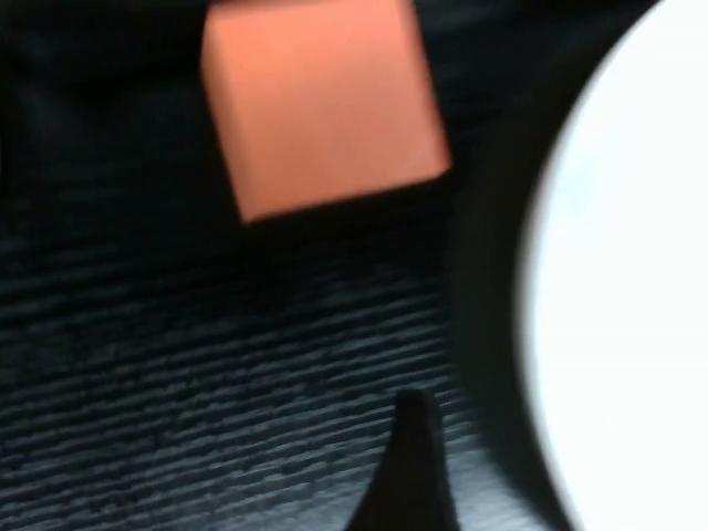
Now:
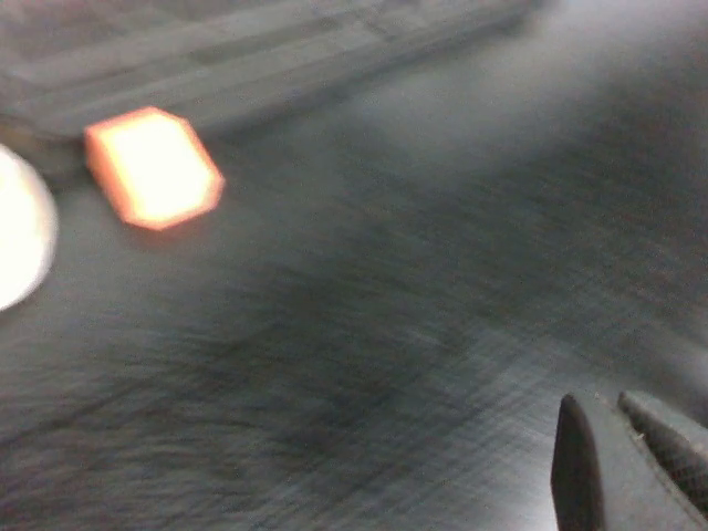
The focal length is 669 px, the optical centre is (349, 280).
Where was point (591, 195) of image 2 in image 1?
out of view
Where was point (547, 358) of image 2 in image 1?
out of view
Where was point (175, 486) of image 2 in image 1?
out of view
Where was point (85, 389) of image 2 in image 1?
out of view
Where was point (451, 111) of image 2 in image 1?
out of view
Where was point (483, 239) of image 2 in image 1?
out of view
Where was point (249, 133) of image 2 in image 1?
out of view
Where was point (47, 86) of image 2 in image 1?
out of view
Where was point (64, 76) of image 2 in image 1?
out of view
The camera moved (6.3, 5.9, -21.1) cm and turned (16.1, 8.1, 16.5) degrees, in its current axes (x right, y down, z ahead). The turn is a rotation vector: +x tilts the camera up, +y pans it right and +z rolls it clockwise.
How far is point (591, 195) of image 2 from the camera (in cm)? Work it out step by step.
Same point in image 1: out of view, so can't triangulate
Depth ~ 48.6 cm
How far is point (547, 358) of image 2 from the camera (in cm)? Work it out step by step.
Same point in image 1: out of view, so can't triangulate
Depth ~ 42.1 cm
